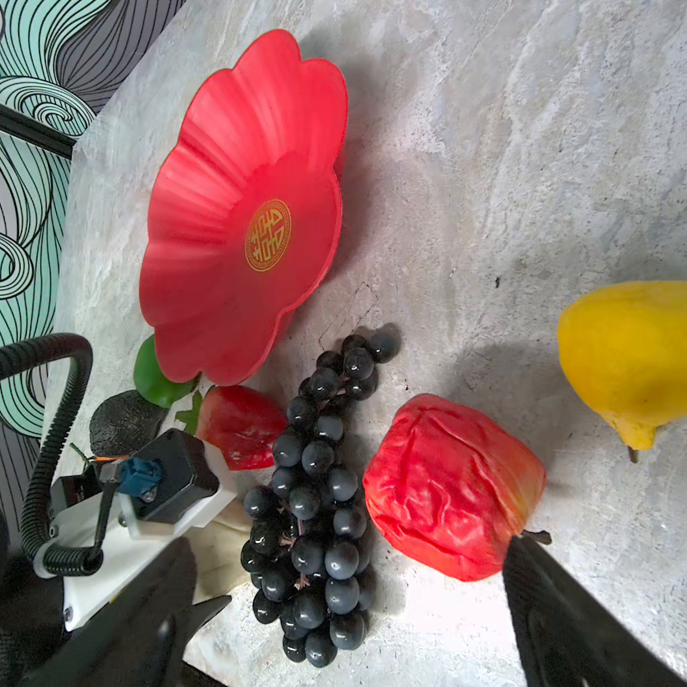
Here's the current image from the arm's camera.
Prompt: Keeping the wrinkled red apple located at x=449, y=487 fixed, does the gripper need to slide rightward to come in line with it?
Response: yes

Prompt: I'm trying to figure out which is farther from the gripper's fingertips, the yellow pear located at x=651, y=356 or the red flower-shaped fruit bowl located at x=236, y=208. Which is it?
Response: the red flower-shaped fruit bowl

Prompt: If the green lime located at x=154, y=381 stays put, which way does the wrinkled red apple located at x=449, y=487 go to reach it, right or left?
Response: left

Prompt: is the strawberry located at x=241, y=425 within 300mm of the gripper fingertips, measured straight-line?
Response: yes

